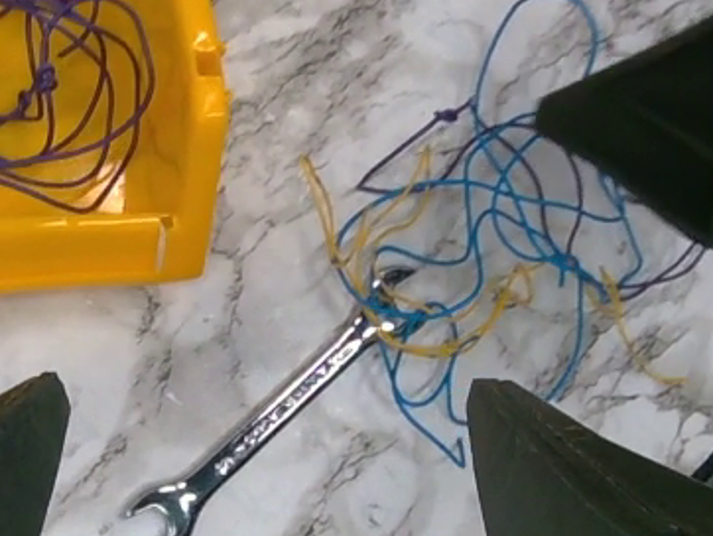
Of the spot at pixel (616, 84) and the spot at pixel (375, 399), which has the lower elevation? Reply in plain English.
The spot at pixel (375, 399) is lower.
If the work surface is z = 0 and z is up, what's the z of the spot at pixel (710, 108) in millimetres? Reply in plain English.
Its height is 124 mm.
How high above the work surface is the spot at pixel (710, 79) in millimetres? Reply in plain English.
Its height is 127 mm.
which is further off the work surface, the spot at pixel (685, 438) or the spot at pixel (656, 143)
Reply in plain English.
It's the spot at pixel (656, 143).
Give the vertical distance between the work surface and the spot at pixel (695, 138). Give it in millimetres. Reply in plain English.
Its height is 117 mm.
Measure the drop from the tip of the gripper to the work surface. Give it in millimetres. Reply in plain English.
I'd estimate 144 mm.
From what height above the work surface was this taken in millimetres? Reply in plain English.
The camera is at 288 mm.
